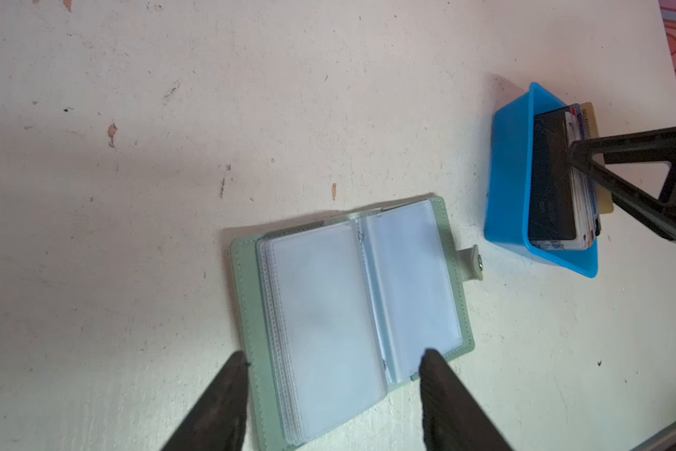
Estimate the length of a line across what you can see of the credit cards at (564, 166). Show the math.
True size ≈ 10.7 cm
Opposite edges: (564, 106), (564, 250)
Size in pixels = 250 − 106 = 144 px
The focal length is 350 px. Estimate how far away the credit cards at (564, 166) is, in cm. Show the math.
Distance = focal length × true size ÷ size in pixels = 350 × 10.7 ÷ 144 = 26.0 cm
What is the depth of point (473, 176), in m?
0.285
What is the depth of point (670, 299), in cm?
41.9
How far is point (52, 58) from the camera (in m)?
0.159
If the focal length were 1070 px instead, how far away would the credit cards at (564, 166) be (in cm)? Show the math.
Distance = focal length × true size ÷ size in pixels = 1070 × 10.7 ÷ 144 = 79.5 cm
